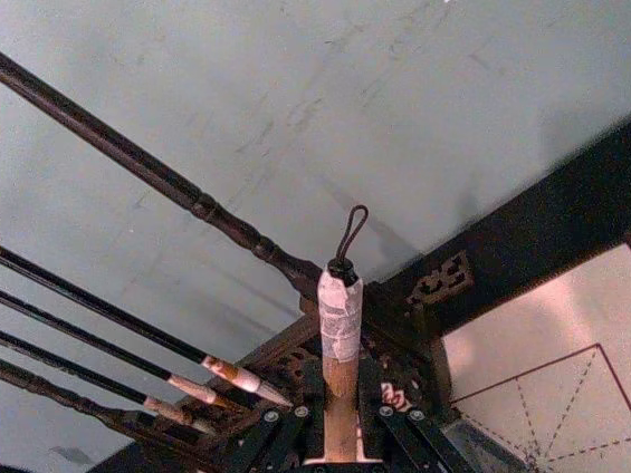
1. From the camera, how far is point column 537, row 408 (cm)? A rough figure will do.
24 centimetres
2. Give the depth of point column 398, row 84 relative to the camera. (in cm) A rough figure will do.
30 centimetres
3. What's the straight distance from point column 85, row 434 over to point column 127, row 152 (cm)? A rough figure will do.
69 centimetres
4. If I drew a straight line from point column 398, row 84 to point column 125, row 119, how long would it be (cm)? A rough figure will do.
20 centimetres
5. Tell me how far it is between point column 51, row 60 and point column 197, row 251. (in cm) A rough figure will do.
19 centimetres
6. What's the camera depth reading for point column 197, row 251 (cm)? A rough figure will do.
42 centimetres
7. Report the depth value at point column 85, row 434. (in cm) A rough figure will do.
72 centimetres
